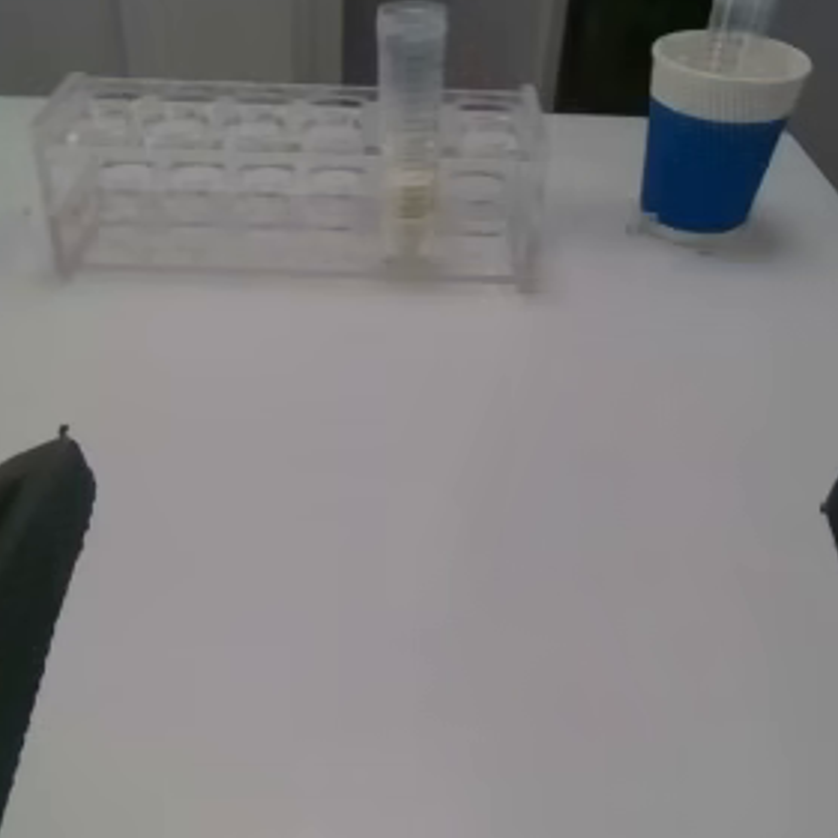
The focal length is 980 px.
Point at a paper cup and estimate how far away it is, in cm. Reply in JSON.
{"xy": [722, 112], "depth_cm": 47.3}
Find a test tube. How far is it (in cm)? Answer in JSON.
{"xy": [423, 79], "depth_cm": 43.8}
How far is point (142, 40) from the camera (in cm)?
127.6
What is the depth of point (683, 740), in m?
0.286
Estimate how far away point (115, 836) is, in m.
0.261
